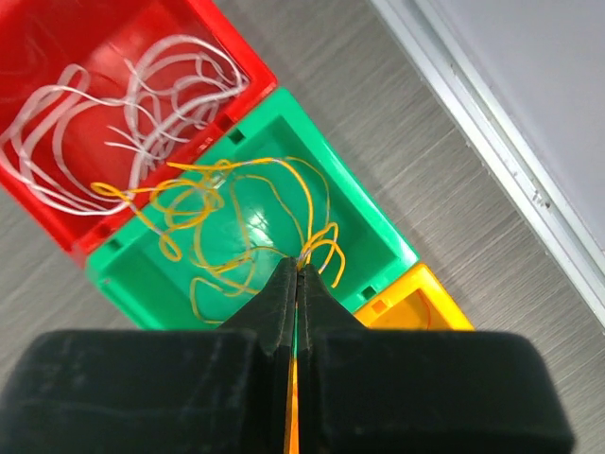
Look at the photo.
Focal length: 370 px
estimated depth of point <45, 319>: 29.0 cm
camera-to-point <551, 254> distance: 29.4 cm
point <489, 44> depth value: 26.2 cm
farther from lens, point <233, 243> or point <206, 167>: point <233, 243>
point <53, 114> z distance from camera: 25.1 cm
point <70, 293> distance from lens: 28.7 cm
